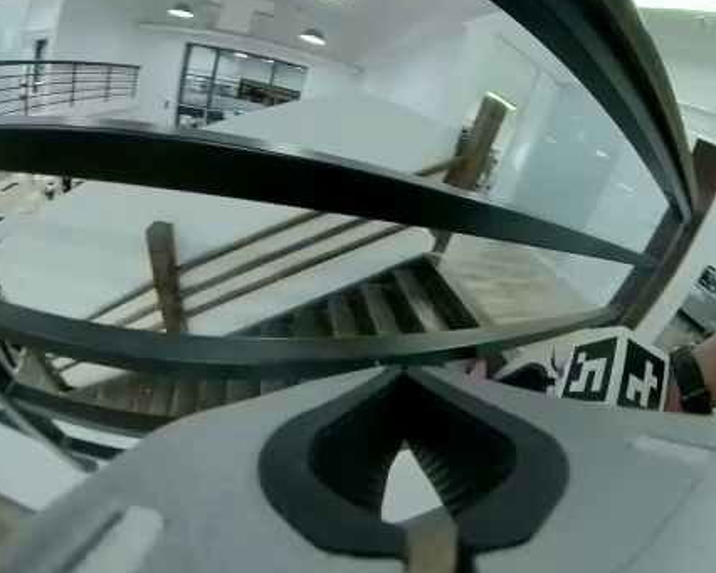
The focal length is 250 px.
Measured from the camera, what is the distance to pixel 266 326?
1952mm

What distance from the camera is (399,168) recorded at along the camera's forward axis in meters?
1.58

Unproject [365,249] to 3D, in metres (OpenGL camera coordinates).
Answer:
(0.054, 0.277, -1.899)

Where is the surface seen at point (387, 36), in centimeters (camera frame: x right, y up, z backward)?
(33.8, 410.9, -296.7)

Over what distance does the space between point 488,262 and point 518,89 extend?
7.746ft

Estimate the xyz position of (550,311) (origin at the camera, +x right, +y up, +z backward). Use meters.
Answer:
(1.498, -0.252, -1.679)

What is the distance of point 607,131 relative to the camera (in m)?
1.67

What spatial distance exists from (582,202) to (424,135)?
2272mm

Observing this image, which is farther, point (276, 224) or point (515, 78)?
point (515, 78)

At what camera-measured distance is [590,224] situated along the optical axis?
208.3 cm

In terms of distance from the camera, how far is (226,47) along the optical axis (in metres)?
4.44

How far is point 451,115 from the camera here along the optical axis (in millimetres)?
2222

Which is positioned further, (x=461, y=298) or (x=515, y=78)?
(x=515, y=78)

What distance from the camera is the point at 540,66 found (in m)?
1.94

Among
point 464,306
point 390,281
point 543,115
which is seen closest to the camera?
point 464,306

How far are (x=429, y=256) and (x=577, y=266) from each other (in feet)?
6.56

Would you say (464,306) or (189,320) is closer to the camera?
(464,306)

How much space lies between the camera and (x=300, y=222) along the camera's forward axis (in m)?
1.64

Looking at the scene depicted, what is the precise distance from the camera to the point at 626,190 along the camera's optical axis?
1.63 m

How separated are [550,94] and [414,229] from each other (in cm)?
297.8

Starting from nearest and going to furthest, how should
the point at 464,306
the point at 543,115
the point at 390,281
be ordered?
1. the point at 464,306
2. the point at 390,281
3. the point at 543,115

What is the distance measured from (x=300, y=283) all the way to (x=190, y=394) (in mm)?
1152

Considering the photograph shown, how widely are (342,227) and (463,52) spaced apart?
7.547 feet
